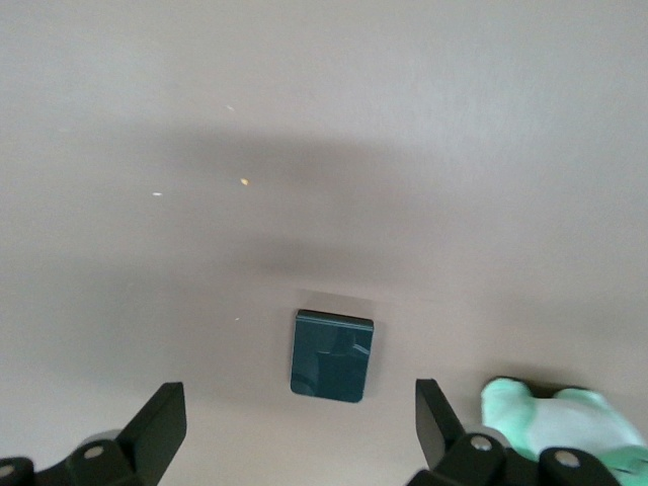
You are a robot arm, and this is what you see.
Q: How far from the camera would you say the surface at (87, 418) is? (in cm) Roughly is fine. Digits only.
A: 44
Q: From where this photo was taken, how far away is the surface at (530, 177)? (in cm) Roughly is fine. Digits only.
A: 31
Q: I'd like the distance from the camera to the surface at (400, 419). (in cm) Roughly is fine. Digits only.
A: 39
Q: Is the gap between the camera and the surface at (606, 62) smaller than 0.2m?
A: No
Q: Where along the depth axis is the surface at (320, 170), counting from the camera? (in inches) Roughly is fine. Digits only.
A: 13
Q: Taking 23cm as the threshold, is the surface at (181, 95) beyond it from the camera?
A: Yes
